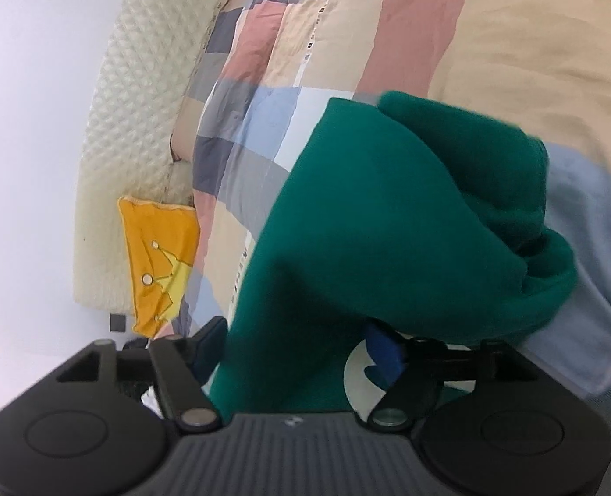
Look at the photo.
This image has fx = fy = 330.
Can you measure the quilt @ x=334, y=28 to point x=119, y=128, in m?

It's about 0.899 m.

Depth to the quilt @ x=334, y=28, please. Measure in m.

Somewhere near 0.507 m.

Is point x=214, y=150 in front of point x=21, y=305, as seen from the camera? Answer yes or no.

yes

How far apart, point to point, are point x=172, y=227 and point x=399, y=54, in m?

They're about 0.967 m apart.

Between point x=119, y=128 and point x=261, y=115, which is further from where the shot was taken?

My answer is point x=119, y=128.

